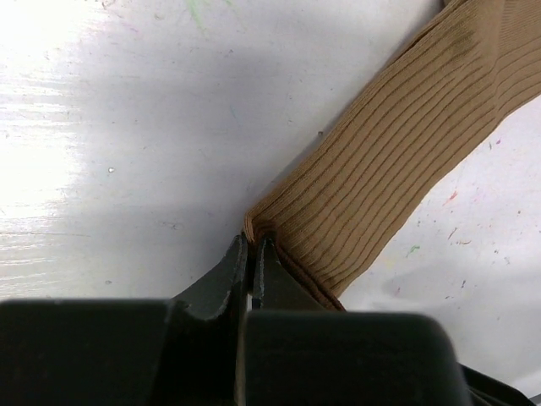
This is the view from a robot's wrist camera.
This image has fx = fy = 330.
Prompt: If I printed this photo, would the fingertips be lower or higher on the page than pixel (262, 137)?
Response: Lower.

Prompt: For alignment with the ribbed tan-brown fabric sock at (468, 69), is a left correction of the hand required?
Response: No.

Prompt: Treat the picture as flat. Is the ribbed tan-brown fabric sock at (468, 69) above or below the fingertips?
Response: Above.

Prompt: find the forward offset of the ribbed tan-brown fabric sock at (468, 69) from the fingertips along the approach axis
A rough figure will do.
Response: Roughly 8 cm.

